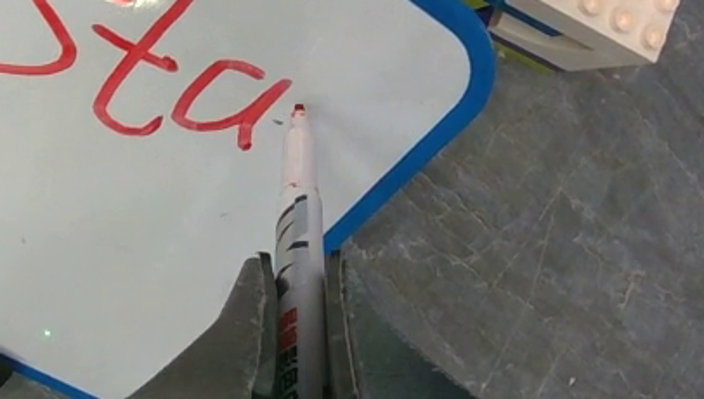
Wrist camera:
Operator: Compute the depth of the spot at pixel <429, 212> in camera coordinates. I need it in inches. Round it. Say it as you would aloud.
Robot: fourteen inches
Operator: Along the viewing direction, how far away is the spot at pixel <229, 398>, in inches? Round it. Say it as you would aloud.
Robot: three inches
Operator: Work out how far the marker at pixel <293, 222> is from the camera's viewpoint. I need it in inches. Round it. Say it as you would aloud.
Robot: six inches
